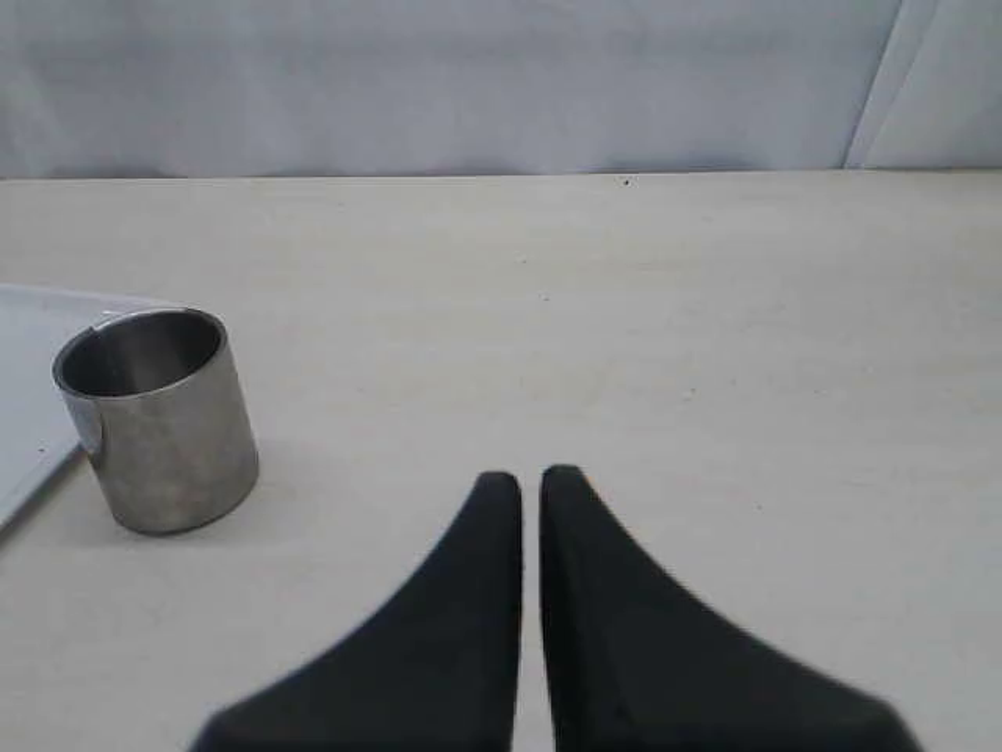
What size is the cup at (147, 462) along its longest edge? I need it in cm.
10.3 cm.
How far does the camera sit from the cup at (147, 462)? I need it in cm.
32.9 cm.
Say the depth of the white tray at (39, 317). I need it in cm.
49.8 cm.
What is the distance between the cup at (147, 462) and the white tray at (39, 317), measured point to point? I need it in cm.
23.2 cm.
